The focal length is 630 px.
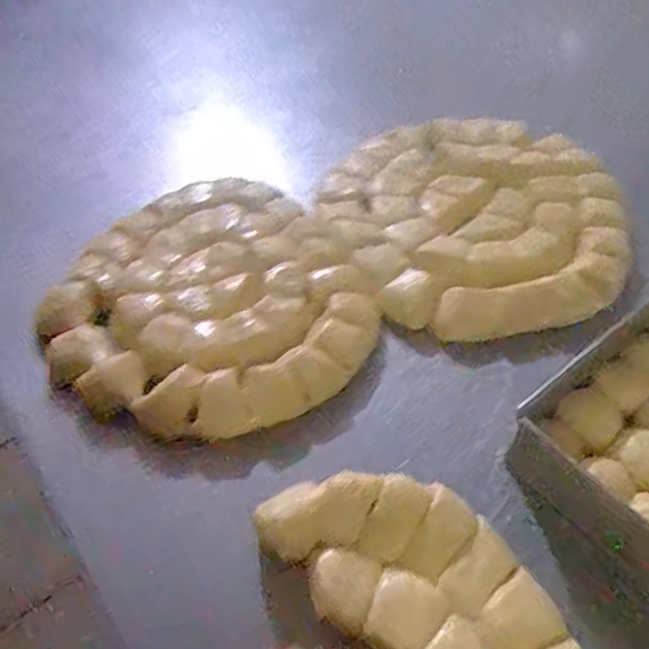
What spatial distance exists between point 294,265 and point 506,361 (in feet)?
0.653

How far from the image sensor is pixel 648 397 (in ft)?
1.520

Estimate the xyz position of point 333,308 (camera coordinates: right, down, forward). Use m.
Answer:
(0.008, -0.014, 0.527)

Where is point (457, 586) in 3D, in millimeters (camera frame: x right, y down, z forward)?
(81, 159, 379)

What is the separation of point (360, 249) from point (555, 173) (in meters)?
0.225

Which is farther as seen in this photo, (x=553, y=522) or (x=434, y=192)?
(x=434, y=192)

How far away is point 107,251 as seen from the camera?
0.583m

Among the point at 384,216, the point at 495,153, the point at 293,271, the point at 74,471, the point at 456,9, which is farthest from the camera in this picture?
the point at 456,9

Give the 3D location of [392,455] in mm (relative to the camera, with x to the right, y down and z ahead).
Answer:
(51, 97, 466)

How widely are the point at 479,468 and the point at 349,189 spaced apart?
31.8 centimetres

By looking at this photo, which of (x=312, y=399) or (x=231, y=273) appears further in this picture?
(x=231, y=273)

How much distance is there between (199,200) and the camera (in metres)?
0.639

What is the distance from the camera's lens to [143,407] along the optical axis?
1.550ft

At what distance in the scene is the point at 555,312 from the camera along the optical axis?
53.6cm

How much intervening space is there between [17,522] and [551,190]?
0.553 metres

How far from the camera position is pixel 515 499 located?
434 mm

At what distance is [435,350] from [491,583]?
0.197 m

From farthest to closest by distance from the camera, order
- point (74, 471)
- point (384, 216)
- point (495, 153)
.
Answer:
point (495, 153), point (384, 216), point (74, 471)

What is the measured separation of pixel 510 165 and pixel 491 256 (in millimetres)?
139

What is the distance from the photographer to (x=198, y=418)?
1.532 ft

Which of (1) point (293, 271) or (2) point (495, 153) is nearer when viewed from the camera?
(1) point (293, 271)

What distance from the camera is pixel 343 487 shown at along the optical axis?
40.3cm

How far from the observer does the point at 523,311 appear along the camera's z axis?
0.535 m
